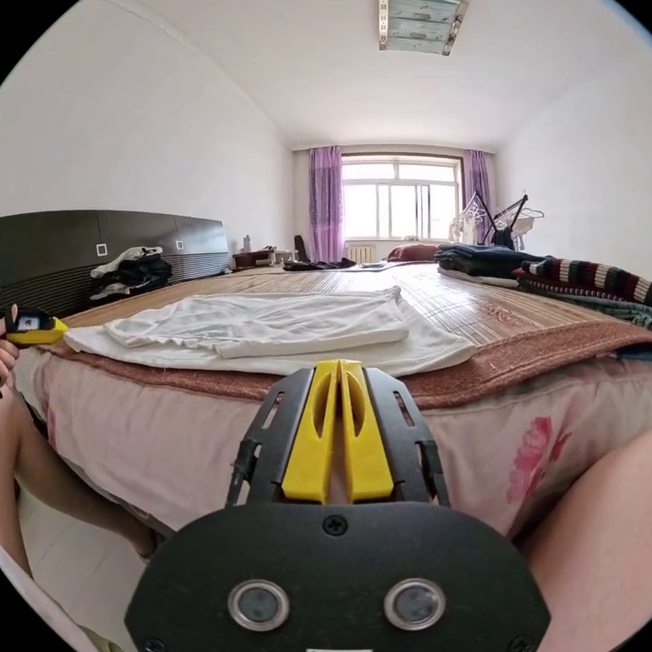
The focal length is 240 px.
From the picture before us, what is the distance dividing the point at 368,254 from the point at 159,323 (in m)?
5.21

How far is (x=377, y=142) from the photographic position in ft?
14.44

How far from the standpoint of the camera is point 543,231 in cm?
271.6

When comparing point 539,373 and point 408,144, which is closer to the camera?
point 539,373

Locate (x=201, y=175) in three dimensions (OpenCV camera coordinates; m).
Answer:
(-1.529, -1.829, 2.367)

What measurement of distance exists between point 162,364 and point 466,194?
6.05m

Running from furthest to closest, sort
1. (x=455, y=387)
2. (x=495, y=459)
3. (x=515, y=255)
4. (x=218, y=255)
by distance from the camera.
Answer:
(x=218, y=255), (x=515, y=255), (x=455, y=387), (x=495, y=459)

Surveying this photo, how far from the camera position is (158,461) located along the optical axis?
18.5 cm

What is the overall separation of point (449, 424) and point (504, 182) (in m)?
6.04

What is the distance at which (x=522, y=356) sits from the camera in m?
0.21

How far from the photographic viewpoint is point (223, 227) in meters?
2.96

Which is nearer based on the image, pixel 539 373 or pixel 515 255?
pixel 539 373

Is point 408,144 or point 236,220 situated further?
point 408,144

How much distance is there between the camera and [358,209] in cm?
515.7

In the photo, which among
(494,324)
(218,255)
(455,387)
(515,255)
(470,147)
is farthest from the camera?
(470,147)

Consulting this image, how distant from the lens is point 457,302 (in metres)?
0.46

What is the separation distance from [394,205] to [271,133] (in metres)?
3.11

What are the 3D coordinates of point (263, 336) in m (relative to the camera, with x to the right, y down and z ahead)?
(-0.104, 0.018, 0.389)

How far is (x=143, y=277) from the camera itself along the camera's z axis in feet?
3.90

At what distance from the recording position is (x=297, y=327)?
41.1cm

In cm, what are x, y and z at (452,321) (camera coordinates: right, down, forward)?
(21.5, -0.9, 37.3)

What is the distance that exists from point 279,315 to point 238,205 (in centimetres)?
345.0

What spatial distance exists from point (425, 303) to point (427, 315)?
87 millimetres
